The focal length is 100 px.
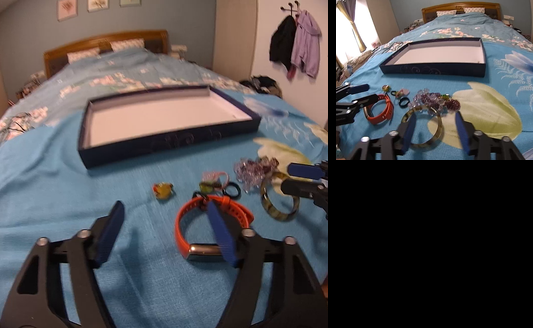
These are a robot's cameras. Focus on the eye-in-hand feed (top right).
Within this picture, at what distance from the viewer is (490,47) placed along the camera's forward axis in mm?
276

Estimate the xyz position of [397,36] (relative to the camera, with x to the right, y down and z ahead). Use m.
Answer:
(-0.526, -0.628, 1.257)

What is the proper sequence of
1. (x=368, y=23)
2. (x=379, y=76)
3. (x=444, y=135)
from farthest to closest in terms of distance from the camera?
1. (x=368, y=23)
2. (x=379, y=76)
3. (x=444, y=135)

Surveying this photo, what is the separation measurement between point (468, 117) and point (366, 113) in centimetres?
17.4

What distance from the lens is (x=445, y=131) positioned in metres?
0.117

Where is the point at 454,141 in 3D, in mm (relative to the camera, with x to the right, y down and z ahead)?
(25, 75, 103)

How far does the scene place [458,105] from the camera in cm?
14.0

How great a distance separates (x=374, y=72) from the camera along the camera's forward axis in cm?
32.1

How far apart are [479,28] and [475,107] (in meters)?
1.088

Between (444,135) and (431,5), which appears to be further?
(431,5)

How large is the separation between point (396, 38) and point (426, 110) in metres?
1.334

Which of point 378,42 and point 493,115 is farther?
point 378,42

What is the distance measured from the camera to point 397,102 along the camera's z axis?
180mm

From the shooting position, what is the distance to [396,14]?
229.7cm

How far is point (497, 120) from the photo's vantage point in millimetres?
107

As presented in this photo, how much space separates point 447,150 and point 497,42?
682 mm

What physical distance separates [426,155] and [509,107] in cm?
13.8

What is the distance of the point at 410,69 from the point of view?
9.42 inches

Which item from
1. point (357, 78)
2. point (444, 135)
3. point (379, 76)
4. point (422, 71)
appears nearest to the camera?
point (444, 135)

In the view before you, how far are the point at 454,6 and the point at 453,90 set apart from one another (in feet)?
7.446

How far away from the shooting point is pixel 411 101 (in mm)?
172

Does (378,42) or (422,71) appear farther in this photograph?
(378,42)

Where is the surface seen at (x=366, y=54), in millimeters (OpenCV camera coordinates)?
(-1565, -634, 1849)
